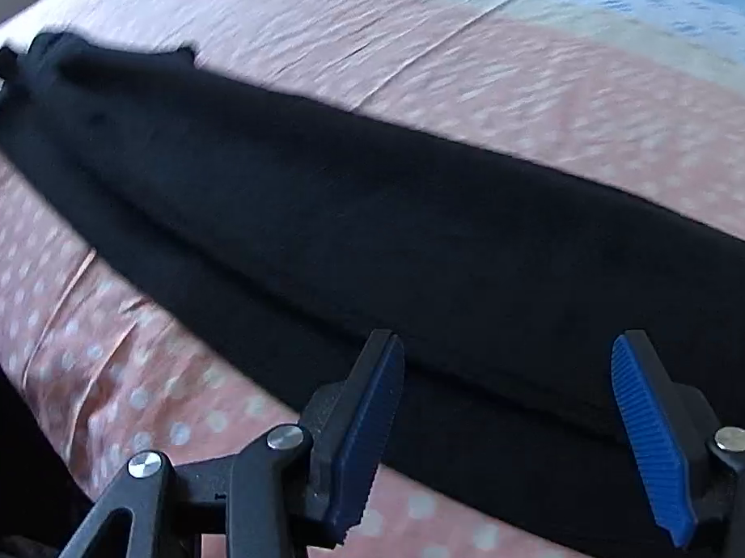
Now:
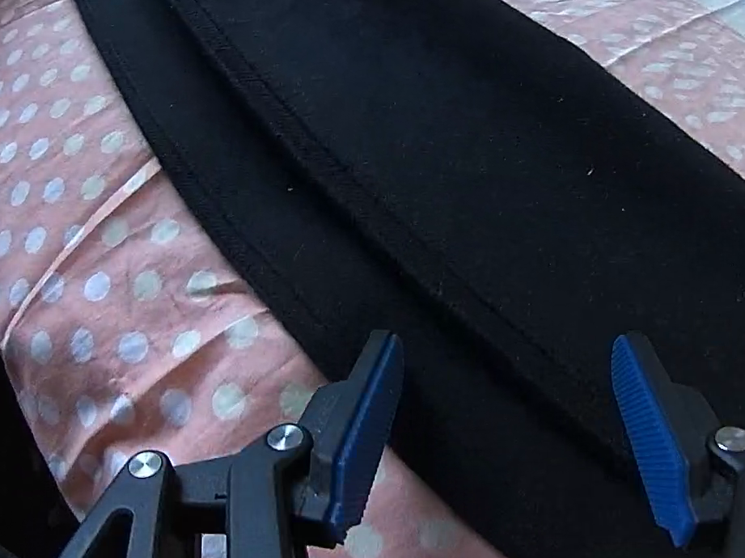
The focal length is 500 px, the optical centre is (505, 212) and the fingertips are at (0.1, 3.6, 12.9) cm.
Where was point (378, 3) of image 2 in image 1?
[203, 119]
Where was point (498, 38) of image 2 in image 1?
[286, 119]
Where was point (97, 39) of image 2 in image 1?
[45, 193]
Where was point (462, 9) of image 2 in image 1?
[258, 108]
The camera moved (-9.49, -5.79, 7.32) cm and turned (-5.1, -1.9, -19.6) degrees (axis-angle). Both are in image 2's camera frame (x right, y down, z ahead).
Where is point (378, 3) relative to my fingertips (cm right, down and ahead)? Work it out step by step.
Match in image 1: (203, 119)
Lens distortion: too large to triangulate
Depth ~ 19.1 cm
Right of the camera ~ -5.3 cm
Down from the camera ~ -8.7 cm
Offset = (right, down, depth) - fingertips = (-5.3, -8.7, 19.1) - (0.1, 3.6, 12.9) = (-5.4, -12.3, 6.2) cm
If I closed now, would that point be between the fingertips? no
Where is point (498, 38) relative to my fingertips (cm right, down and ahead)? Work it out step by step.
Match in image 1: (286, 119)
Lens distortion: too large to triangulate
Depth ~ 18.2 cm
Right of the camera ~ -0.3 cm
Down from the camera ~ -6.6 cm
Offset = (right, down, depth) - fingertips = (-0.3, -6.6, 18.2) - (0.1, 3.6, 12.9) = (-0.4, -10.2, 5.3) cm
If I closed now, would that point be between the fingertips? no
